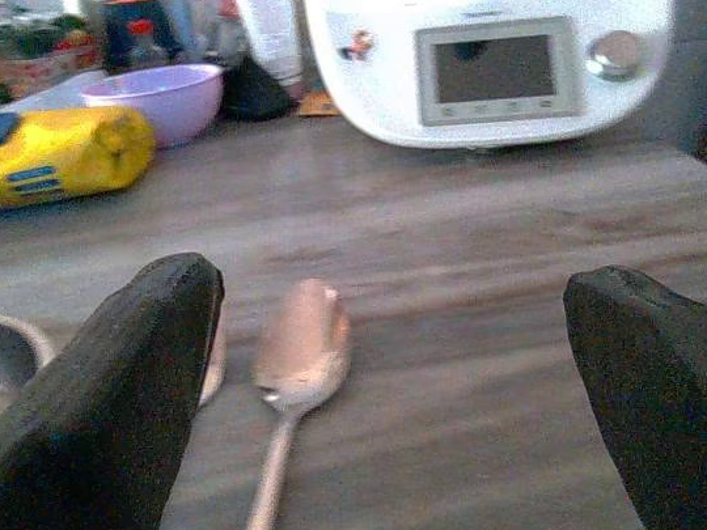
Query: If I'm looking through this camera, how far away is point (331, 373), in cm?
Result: Estimated at 21.5 centimeters.
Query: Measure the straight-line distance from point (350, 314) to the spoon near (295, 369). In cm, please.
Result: Close to 5.4 centimeters.
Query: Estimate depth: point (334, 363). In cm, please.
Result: Estimated at 21.8 centimeters.
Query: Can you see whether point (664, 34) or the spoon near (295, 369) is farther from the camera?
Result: Point (664, 34) is further away.
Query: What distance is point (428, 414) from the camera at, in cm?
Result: Depth: 20.4 centimeters.
